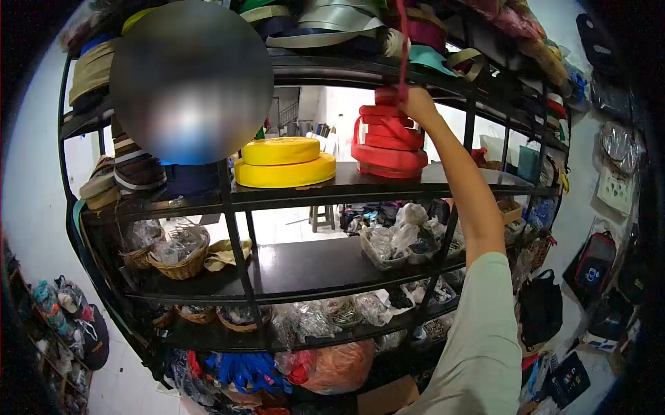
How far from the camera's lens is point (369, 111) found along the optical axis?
1.576 feet

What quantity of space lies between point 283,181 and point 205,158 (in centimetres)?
16.3

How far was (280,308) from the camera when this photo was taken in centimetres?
64.3

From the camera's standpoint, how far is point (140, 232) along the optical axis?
508 mm

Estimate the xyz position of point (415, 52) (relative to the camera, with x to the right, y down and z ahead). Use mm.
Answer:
(188, -366, 338)

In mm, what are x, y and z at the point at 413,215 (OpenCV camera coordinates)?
(250, -5, 608)

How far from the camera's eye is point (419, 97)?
361 mm

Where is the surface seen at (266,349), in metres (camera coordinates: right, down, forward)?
(-0.224, 0.464, 0.620)

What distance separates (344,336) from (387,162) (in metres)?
0.609

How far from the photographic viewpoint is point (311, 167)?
16.01 inches

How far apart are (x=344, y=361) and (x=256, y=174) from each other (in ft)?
2.324

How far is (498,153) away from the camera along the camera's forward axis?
113.4 cm

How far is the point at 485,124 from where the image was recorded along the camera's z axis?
3.995 feet

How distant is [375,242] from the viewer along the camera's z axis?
0.631 metres

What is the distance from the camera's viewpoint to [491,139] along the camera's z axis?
1.142m

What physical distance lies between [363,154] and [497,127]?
160.3 centimetres

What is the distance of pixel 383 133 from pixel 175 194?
1.581 feet
